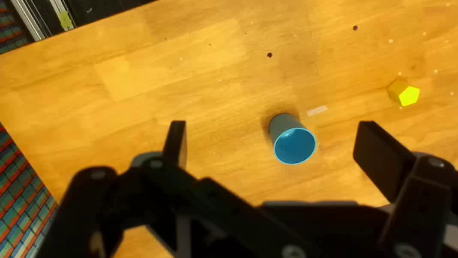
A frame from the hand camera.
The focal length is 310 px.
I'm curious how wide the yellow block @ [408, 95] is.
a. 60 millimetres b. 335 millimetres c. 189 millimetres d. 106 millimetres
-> a. 60 millimetres
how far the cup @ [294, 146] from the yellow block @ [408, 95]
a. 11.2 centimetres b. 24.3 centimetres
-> b. 24.3 centimetres
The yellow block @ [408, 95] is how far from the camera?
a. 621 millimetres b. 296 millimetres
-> a. 621 millimetres
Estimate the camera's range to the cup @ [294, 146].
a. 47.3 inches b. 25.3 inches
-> b. 25.3 inches
